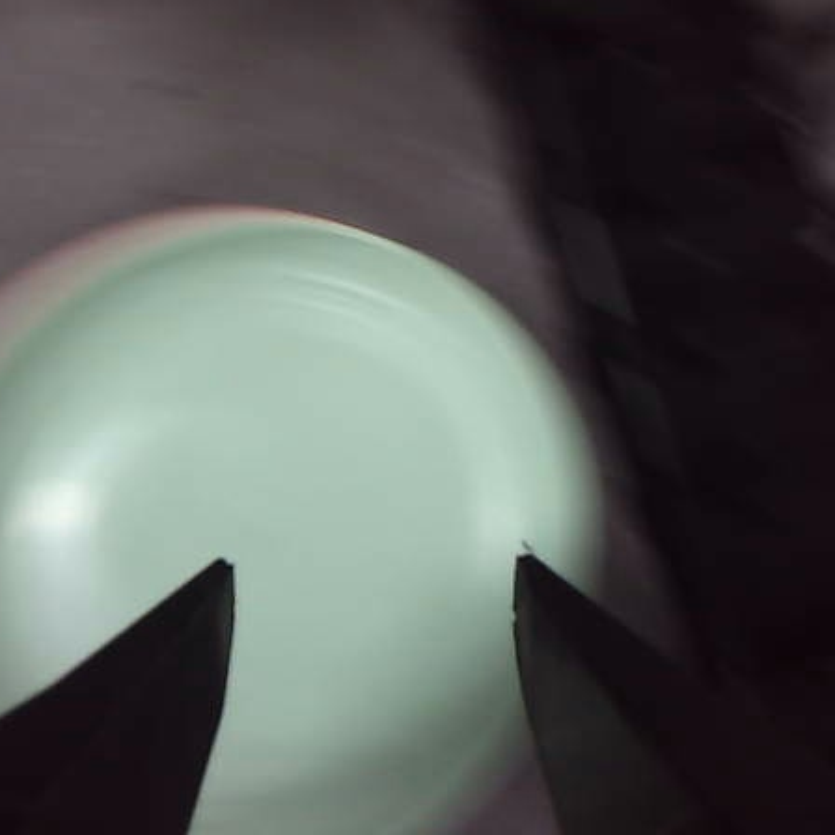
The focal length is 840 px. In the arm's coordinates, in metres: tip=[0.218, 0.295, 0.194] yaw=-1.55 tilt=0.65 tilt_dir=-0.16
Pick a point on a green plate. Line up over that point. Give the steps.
Green plate: pixel (230, 502)
Going straight down, the gripper lands at: (304, 602)
Offset right in the picture ≈ -0.025 m
Offset up in the picture ≈ 0.032 m
Picture right, in the arm's axes = (cos(yaw), sin(yaw)) = (cos(-1.55), sin(-1.55)) = (0.021, -1.000)
Picture up, in the arm's axes = (-sin(yaw), cos(yaw)) = (1.000, 0.021)
Move = offset right × picture right + offset up × picture up = -0.025 × (0.021, -1.000) + 0.032 × (1.000, 0.021) = (0.031, 0.026) m
Target = tip + move = (0.218, 0.295) + (0.031, 0.026) = (0.249, 0.321) m
Distance to move = √(0.031² + 0.026²) = 0.040 m
Already lined up (within 0.02 m)? 0.040 ≥ 0.02, so no
